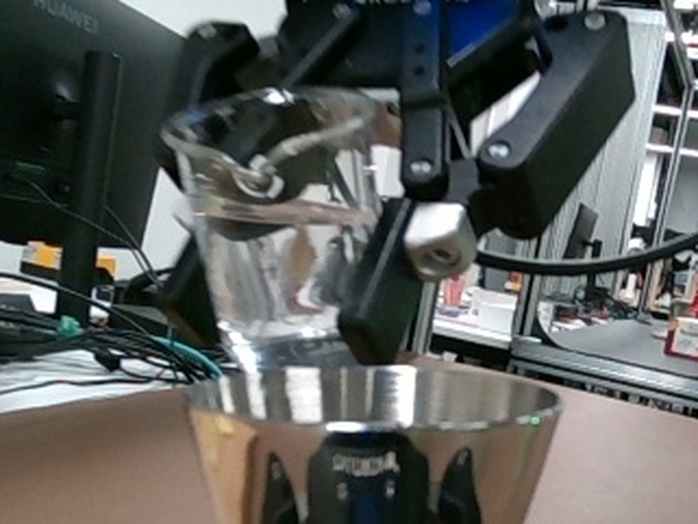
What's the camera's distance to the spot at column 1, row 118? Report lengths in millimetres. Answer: 979
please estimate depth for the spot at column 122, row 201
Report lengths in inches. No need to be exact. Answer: 48
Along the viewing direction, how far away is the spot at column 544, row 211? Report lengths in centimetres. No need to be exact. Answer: 20
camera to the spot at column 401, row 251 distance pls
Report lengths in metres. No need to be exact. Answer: 0.19
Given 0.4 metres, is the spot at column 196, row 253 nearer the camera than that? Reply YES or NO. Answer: YES
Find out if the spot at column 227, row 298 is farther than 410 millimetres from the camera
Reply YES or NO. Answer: NO
